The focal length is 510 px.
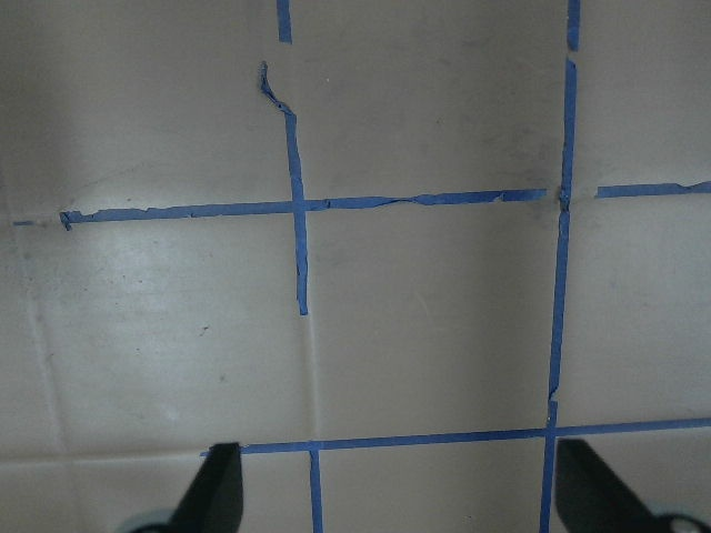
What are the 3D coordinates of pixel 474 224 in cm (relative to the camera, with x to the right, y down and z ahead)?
(10.2, -3.4, 46.3)

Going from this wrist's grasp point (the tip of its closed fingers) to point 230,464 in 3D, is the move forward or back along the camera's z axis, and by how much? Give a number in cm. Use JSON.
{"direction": "back", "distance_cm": 2.7}

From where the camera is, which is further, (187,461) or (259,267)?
(187,461)

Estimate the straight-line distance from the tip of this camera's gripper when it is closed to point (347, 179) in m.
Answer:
0.32

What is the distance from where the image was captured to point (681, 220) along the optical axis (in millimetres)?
469

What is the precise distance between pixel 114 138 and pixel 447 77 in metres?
0.28

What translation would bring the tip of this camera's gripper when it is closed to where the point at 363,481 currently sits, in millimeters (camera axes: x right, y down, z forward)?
(-9, 163, 364)

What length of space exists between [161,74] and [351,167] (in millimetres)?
174

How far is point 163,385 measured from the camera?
490 millimetres

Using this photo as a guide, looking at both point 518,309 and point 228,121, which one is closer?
point 228,121

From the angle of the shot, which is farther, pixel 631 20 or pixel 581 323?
pixel 581 323

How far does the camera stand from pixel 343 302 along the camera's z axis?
0.48 m

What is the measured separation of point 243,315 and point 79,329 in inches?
5.99

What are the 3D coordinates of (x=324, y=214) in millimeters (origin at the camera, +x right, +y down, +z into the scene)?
(-33, -43, 456)

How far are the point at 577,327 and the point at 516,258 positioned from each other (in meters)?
0.09

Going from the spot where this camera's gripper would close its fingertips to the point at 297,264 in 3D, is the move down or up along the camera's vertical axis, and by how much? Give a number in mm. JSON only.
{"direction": "up", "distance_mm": 58}

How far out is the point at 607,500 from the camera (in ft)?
0.38

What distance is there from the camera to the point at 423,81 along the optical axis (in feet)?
1.42

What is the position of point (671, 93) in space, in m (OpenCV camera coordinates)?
(0.267, -0.146, 0.441)

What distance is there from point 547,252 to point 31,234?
462 millimetres

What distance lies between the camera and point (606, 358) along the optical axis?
500 mm

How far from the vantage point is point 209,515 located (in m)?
0.11

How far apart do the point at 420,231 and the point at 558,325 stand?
16.3 cm

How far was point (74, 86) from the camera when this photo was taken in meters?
0.42

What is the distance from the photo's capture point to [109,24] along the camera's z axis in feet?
1.35
